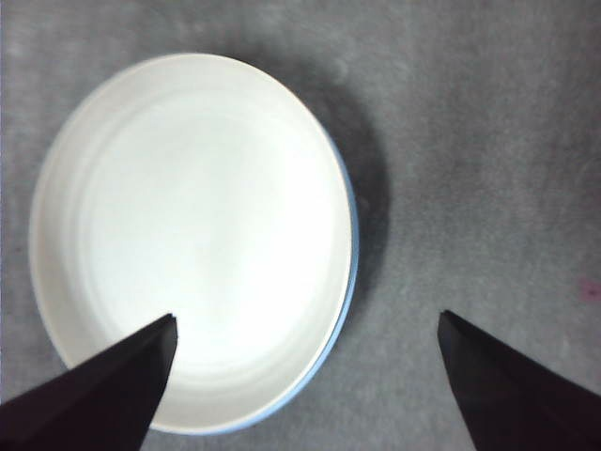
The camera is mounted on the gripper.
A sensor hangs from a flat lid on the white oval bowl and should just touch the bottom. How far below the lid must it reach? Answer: 29 mm
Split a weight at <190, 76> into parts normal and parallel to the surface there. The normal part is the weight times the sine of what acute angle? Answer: 47°
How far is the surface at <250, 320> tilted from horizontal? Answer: 3°
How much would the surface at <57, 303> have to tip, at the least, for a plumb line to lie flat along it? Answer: 32°
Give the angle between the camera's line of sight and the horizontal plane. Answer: 67°
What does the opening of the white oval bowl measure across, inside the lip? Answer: 196 mm
